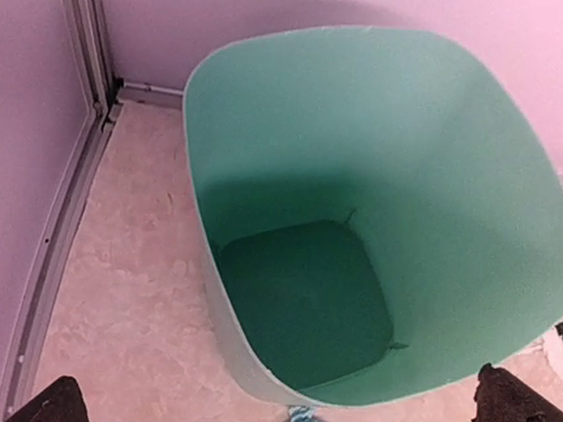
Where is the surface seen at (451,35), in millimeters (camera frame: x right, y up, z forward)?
(176, 178, 428)

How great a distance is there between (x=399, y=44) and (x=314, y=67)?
5.9cm

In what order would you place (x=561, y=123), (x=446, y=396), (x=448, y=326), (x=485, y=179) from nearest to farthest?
(x=485, y=179) → (x=448, y=326) → (x=446, y=396) → (x=561, y=123)

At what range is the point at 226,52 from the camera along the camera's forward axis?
0.804ft

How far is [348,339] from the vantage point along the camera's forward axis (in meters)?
0.45

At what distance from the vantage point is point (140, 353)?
40.9 cm

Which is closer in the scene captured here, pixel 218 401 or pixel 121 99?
pixel 218 401

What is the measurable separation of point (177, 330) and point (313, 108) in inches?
9.68

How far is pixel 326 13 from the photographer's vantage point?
42.9 cm

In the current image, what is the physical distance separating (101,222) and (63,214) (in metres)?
0.06

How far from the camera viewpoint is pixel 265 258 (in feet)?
1.54

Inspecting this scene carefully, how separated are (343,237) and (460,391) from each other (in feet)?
1.35

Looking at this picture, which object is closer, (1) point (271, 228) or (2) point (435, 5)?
(2) point (435, 5)

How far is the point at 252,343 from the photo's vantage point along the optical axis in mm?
431

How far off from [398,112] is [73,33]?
34.2cm

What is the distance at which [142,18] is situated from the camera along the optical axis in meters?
0.46

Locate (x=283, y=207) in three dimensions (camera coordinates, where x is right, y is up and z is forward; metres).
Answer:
(0.002, 0.003, 0.441)

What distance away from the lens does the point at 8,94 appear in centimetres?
34.0

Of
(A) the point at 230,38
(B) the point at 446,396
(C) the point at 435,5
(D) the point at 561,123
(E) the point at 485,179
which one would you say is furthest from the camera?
(D) the point at 561,123

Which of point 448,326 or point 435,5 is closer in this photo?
point 448,326

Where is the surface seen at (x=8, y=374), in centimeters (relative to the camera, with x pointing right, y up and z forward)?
(-28.5, -17.7, 40.7)

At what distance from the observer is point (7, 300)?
40.6cm

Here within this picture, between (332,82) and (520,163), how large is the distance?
0.14 m
